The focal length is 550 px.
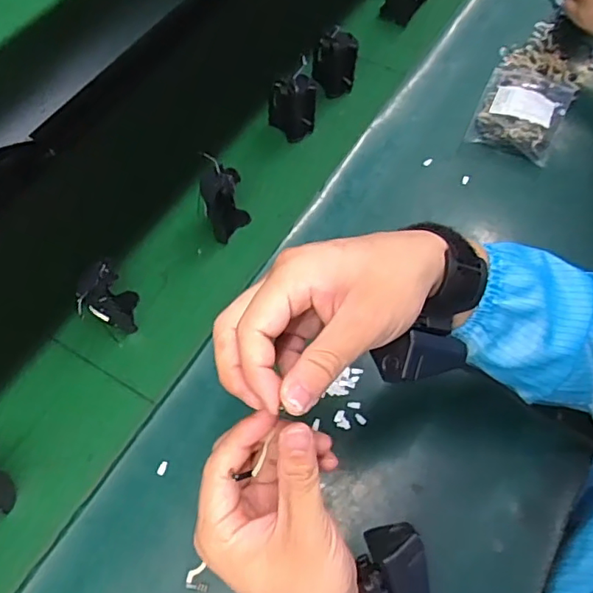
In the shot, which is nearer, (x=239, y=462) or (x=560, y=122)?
(x=239, y=462)

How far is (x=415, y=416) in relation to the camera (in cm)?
48.5

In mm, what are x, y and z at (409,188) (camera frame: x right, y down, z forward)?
(124, -119, 599)

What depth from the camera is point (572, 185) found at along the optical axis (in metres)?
0.586

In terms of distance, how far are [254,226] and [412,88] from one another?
0.254m

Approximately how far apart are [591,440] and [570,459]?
0.083ft

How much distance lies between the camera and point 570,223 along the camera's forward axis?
58.2 centimetres

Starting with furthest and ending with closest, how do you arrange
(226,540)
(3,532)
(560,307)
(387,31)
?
(387,31) > (3,532) > (560,307) > (226,540)

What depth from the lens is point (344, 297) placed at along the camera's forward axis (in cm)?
29.3

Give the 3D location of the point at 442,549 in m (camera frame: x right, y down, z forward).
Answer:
(0.117, 0.202, 0.437)

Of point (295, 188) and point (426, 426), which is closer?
point (426, 426)

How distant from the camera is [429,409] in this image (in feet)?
1.602

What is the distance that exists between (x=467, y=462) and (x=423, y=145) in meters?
0.350

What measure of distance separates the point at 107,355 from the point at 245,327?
0.283 metres

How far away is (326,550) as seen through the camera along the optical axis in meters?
0.287

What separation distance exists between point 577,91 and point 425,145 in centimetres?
19.6

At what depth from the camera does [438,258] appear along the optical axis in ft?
1.045

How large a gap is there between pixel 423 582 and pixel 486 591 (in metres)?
0.128

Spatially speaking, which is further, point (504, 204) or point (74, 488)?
point (504, 204)

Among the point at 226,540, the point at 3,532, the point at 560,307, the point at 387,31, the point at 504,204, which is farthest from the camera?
the point at 387,31

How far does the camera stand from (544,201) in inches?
23.18

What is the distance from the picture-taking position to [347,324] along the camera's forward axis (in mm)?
288

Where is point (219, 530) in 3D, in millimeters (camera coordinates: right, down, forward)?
(-42, 127, 295)
